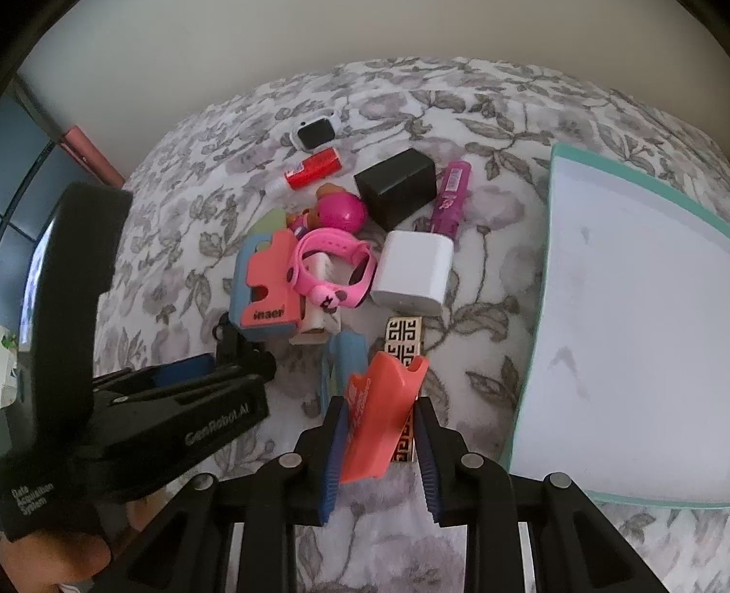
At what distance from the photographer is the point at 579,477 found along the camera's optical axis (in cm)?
10.7

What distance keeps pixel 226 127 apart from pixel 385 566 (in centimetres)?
61.9

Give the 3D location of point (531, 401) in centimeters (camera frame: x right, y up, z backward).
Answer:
(9.1, -5.6, -13.6)

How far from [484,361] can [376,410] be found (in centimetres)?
7.9

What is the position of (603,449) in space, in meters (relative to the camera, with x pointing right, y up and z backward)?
(0.134, -0.082, -0.109)

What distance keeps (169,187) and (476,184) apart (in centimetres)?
46.5

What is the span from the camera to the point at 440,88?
11.65 inches

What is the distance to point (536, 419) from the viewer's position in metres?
0.131

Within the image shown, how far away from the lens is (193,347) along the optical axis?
223 mm

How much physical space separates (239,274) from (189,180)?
13.31 inches

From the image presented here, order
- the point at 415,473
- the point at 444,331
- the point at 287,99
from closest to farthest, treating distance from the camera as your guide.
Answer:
the point at 415,473 → the point at 444,331 → the point at 287,99

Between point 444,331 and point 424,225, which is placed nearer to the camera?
point 444,331

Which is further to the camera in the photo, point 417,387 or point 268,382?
point 268,382

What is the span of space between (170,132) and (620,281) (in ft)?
3.183

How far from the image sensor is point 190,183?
37.1cm

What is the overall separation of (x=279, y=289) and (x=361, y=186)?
9.1 centimetres

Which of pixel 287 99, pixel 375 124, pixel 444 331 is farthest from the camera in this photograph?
pixel 287 99

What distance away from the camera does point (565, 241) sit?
16.9cm

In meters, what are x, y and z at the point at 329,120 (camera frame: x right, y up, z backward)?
(-0.038, 0.187, -0.273)

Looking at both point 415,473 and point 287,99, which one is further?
point 287,99

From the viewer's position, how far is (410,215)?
0.214 m

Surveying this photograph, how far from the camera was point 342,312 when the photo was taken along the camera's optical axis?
19.5 cm

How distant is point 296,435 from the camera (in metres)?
0.167
